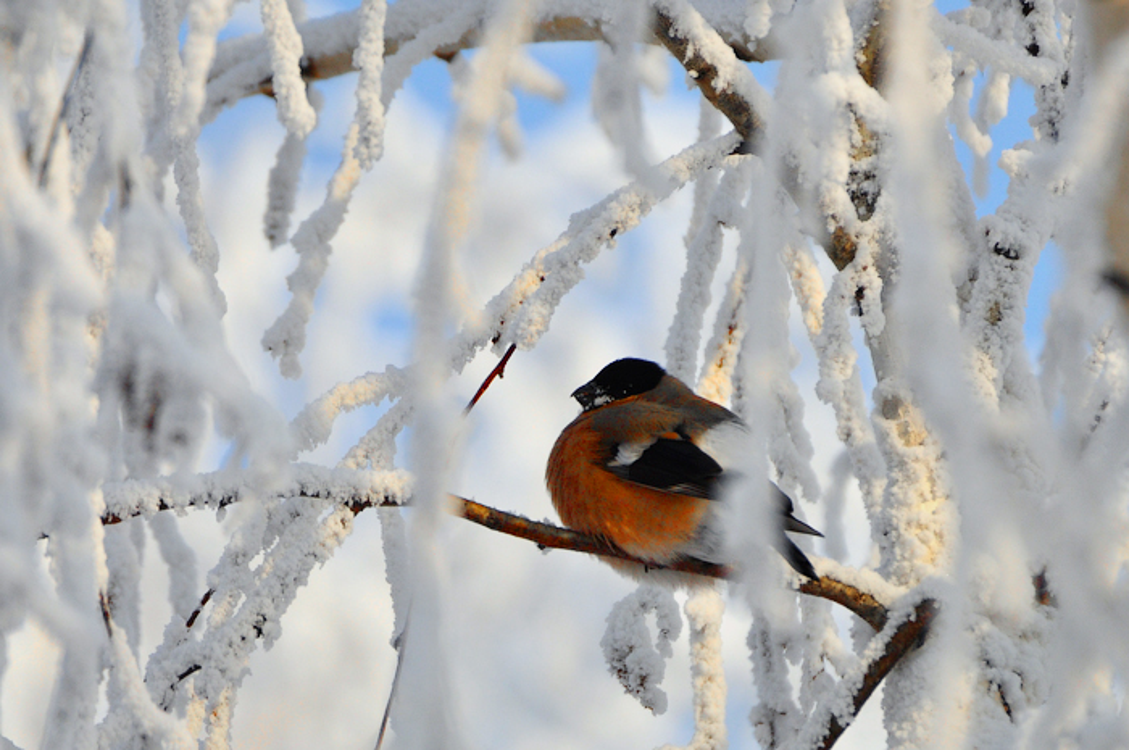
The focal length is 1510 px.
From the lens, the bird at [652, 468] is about 757 mm away.
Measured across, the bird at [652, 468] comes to 88 mm.
